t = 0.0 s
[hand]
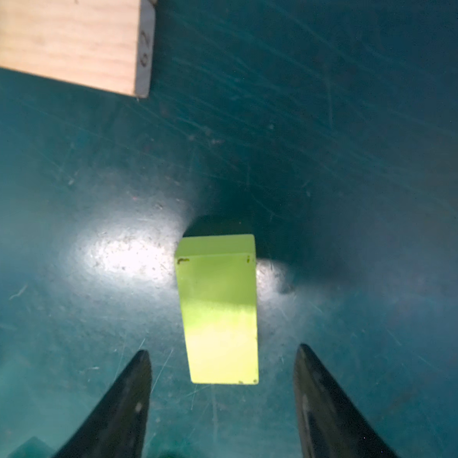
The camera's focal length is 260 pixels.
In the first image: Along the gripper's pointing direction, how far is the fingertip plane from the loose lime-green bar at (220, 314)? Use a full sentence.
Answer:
Ignoring sideways offset, the loose lime-green bar at (220, 314) is ahead of the fingertips along the tool axis by 1.2 centimetres.
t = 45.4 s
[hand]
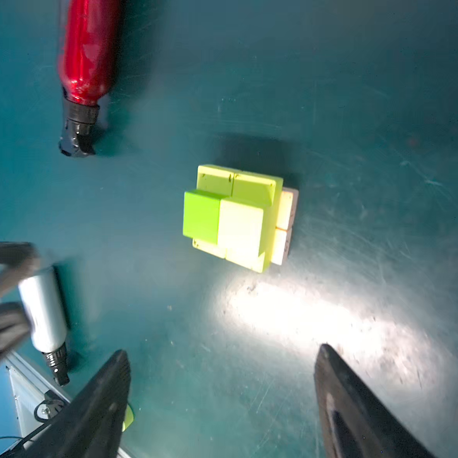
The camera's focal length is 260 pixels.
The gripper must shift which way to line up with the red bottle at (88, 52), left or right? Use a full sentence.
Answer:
To grasp the red bottle at (88, 52), the jaws have to slide left.
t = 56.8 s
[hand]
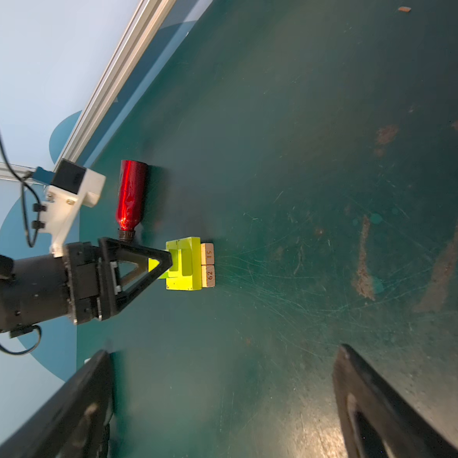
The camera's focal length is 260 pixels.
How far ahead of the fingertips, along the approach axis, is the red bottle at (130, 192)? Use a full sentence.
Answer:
Along where the gripper points, the separation between its tips and the red bottle at (130, 192) is 36.9 centimetres.
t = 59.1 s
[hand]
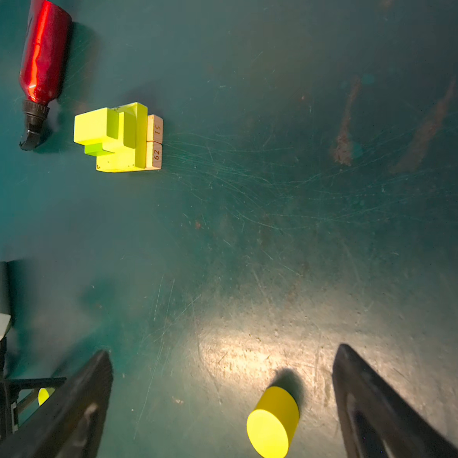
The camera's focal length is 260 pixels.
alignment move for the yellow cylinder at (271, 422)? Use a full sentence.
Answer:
You point straight at the yellow cylinder at (271, 422) after moving 4.0 centimetres right and 11.1 centimetres down.
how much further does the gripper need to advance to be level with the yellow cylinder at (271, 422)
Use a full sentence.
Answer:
In the pointing direction, the distance still to close between the jaws and the yellow cylinder at (271, 422) is 3.7 centimetres.
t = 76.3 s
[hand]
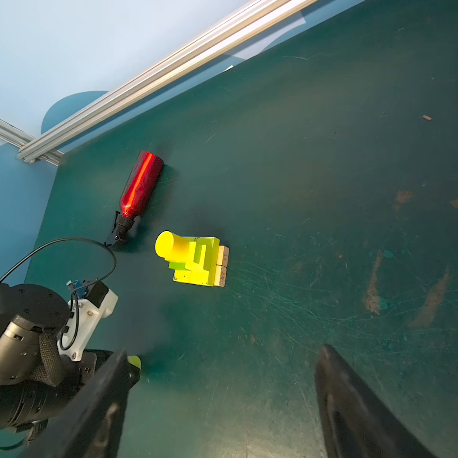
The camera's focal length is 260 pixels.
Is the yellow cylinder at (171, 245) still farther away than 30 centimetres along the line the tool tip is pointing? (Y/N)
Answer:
N
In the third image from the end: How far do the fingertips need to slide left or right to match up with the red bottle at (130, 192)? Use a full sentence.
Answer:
In the left-right direction, the red bottle at (130, 192) is displaced from the claw by 14.5 centimetres left.
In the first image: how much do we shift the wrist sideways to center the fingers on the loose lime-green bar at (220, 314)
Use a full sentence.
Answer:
Lining my fingers up with the loose lime-green bar at (220, 314) takes a sideways move of 0.3 centimetres right.
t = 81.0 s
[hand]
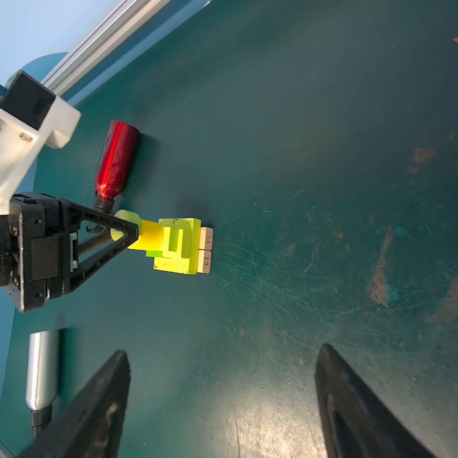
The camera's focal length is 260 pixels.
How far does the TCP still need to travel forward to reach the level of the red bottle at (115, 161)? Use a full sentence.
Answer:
The forward offset of the red bottle at (115, 161) from the gripper's fingertips along the approach axis is 34.6 centimetres.
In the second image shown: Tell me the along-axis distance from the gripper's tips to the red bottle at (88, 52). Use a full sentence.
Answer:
Looking down the gripper's axis, the fingertips are behind the red bottle at (88, 52) by 19.4 centimetres.
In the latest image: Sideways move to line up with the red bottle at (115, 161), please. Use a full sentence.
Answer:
The arm's lateral step to align the jaws with the red bottle at (115, 161) is 15.5 centimetres left.
